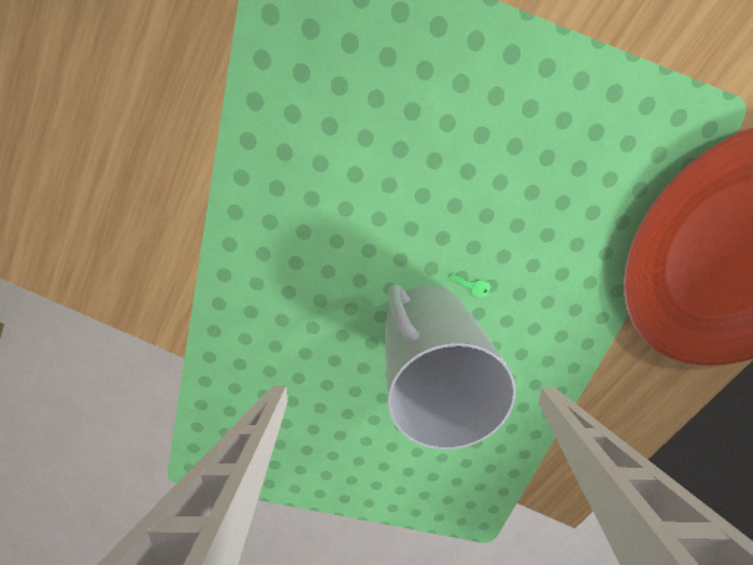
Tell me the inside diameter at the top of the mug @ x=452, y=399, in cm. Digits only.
9.2
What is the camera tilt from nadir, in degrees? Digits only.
21
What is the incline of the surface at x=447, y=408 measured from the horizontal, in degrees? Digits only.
89
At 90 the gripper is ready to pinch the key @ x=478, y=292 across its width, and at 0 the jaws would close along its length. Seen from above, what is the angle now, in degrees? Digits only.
25
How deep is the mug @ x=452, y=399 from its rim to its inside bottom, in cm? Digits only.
12.2
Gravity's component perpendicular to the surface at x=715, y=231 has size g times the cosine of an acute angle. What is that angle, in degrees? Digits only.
0
